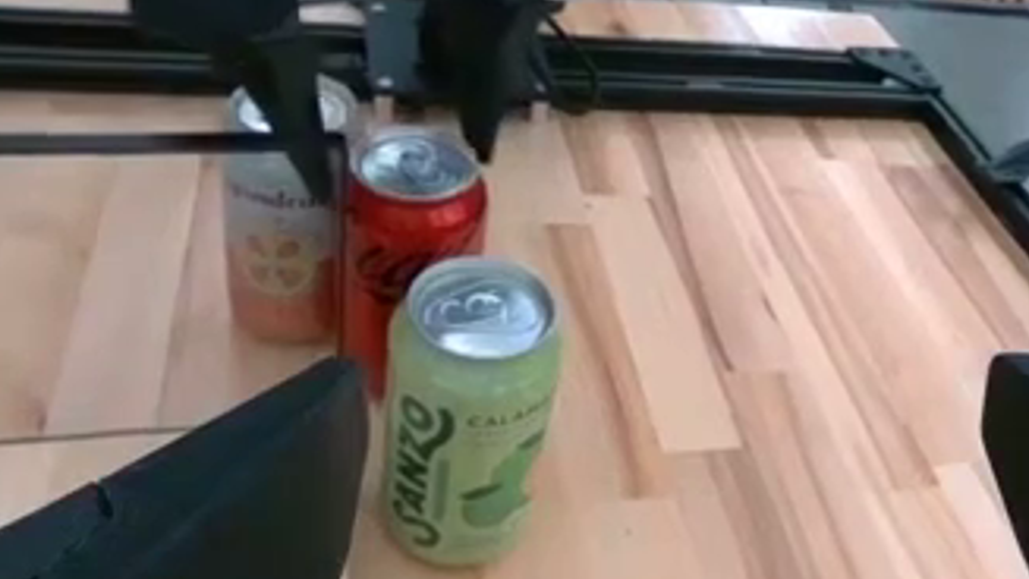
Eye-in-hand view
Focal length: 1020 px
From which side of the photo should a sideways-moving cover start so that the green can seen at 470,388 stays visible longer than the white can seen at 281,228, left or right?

Left

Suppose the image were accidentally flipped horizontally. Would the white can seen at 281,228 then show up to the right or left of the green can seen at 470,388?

Right

